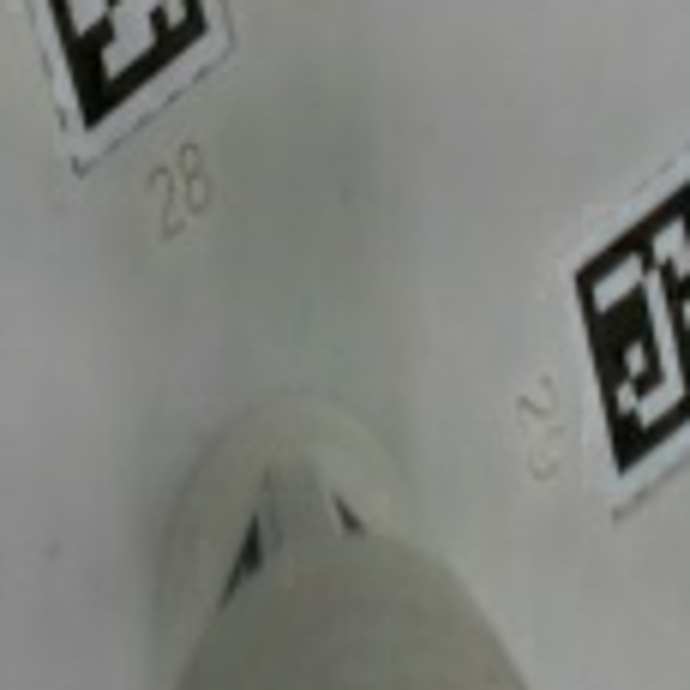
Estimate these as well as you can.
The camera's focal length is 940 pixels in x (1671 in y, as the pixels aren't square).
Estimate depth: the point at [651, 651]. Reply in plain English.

I'd say 156 mm.

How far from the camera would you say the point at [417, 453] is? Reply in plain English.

Around 149 mm.

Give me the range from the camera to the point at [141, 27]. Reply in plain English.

That's 138 mm.

